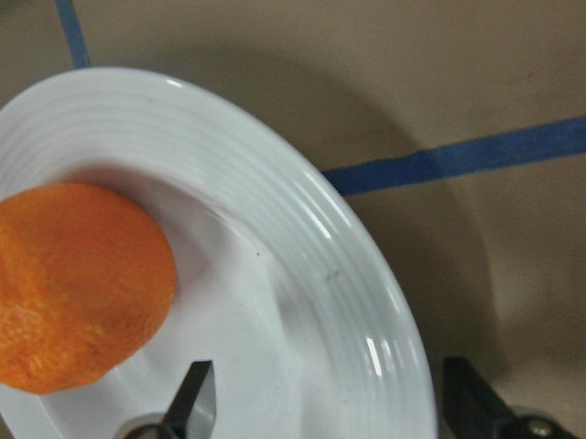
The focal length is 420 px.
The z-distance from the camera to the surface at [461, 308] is 139 millimeters.
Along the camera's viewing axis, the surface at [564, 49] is 110 millimeters out.
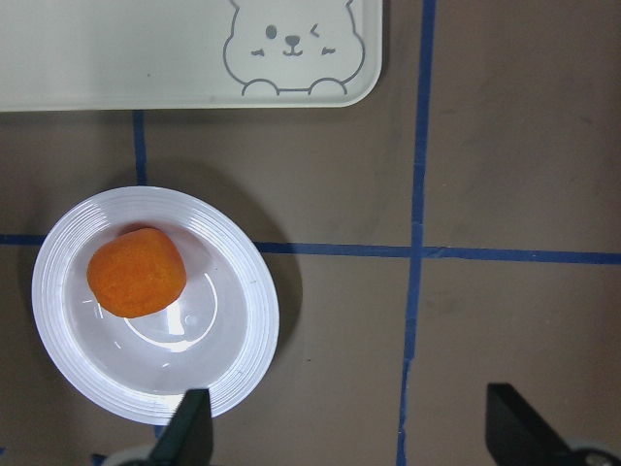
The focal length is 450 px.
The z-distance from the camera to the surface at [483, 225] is 385 millimeters.
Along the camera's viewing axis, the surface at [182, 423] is 121 millimeters out.
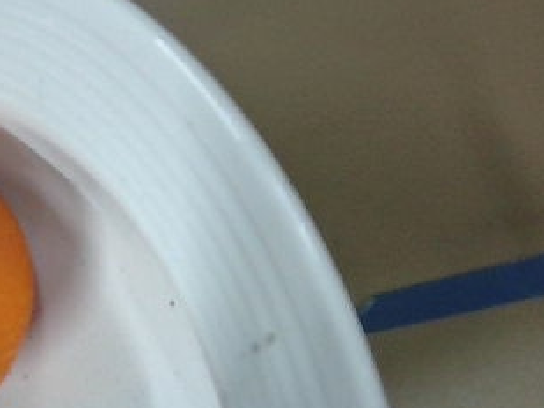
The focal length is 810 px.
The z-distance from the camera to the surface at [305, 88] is 195 millimeters.
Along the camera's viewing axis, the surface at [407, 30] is 183 millimeters out.
